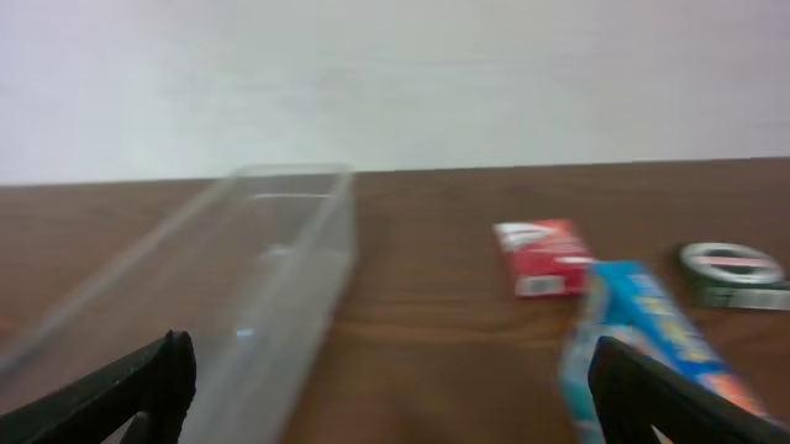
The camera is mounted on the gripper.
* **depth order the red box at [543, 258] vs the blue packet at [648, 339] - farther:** The red box
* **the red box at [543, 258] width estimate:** 70 millimetres
